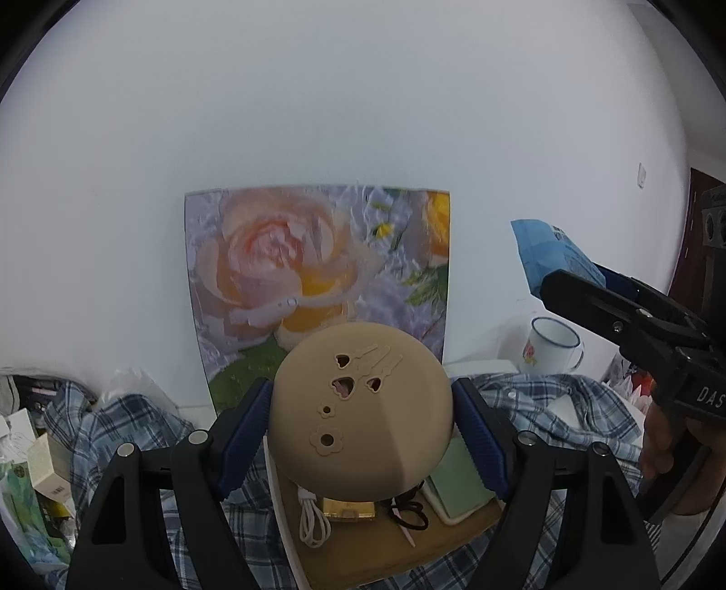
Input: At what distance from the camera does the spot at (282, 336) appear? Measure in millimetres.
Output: 284 mm.
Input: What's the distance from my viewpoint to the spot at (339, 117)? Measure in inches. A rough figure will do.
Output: 10 in.
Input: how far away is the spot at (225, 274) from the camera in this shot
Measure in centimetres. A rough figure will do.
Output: 25 cm.
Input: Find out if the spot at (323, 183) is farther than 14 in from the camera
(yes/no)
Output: No.
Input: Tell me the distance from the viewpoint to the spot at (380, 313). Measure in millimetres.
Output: 311 mm.
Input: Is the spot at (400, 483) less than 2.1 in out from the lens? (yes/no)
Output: No.
